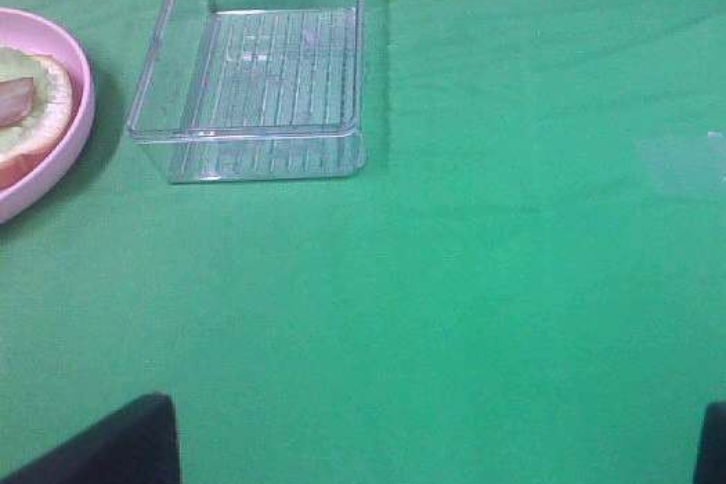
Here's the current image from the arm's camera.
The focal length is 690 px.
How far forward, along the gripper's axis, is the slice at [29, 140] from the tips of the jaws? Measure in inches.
About 12.9 inches.
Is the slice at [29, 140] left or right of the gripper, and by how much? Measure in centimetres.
24.4 centimetres left.
